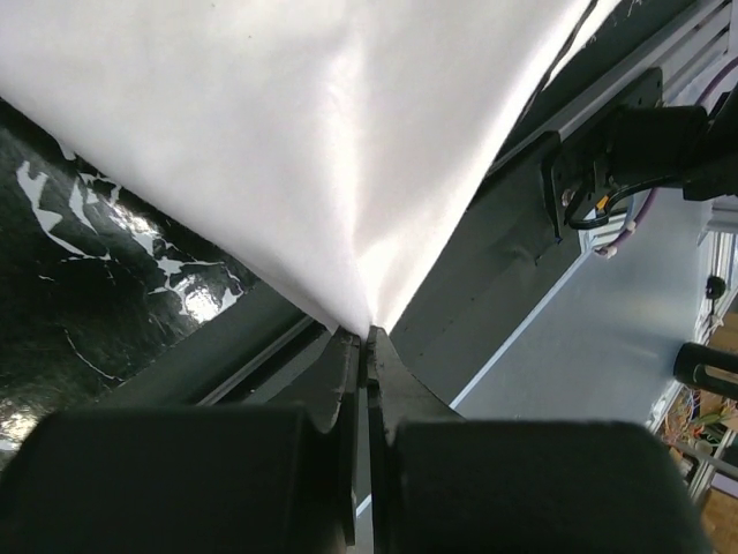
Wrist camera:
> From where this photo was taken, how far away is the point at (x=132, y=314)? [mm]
The camera is 175 mm from the point at (x=132, y=314).
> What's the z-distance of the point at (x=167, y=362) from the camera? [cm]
I'd estimate 18.8 cm.
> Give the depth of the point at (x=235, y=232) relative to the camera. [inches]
Roughly 6.0 in from the viewpoint.
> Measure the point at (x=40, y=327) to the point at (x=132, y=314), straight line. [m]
Close to 0.029 m.
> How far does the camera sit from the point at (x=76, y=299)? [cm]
Maybe 16.1 cm.
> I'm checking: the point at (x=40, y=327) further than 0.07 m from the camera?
yes
